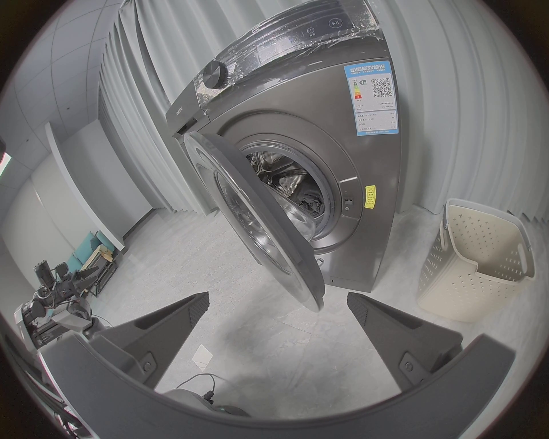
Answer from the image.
what is distance of point x=240, y=265 to the camera
1. 129.9 in 2. 68.2 in 3. 35.8 in
Answer:
3. 35.8 in
what is distance of point x=346, y=326 to the camera
1. 9.1 in 2. 36.1 in 3. 4.6 in 4. 18.1 in
Answer:
4. 18.1 in
what is distance of point x=240, y=139 to the camera
1. 60.4 in 2. 5.9 in 3. 12.8 in 4. 27.8 in
Answer:
3. 12.8 in
what is distance of point x=161, y=312 to the camera
1. 2.3 in 2. 1.4 in
Answer:
1. 2.3 in
what is distance of point x=280, y=158 to the camera
1. 47.1 in 2. 25.7 in
Answer:
2. 25.7 in
what is distance of point x=169, y=244 to the camera
1. 124.0 in 2. 58.9 in
Answer:
2. 58.9 in
100 in: is point x=219, y=230 farther than that from the camera?
1. No 2. Yes
Answer:
1. No
how far is point x=240, y=139 from point x=240, y=265 in real life
1. 30.4 in 2. 108.0 in 3. 16.1 in 4. 57.3 in
Answer:
1. 30.4 in
